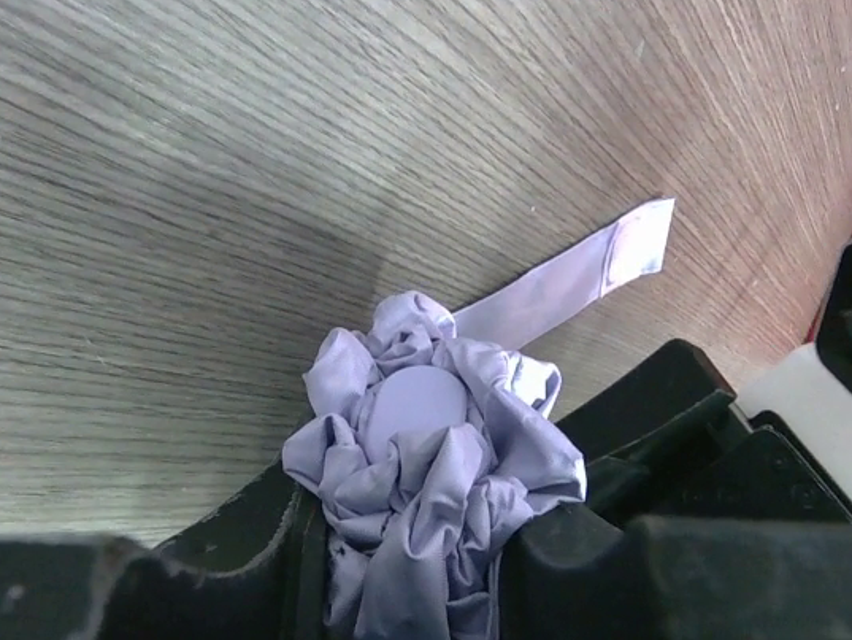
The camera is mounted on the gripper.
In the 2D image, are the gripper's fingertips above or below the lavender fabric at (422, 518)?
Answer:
above
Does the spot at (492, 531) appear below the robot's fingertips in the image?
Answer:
yes
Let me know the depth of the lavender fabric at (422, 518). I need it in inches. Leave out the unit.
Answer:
3
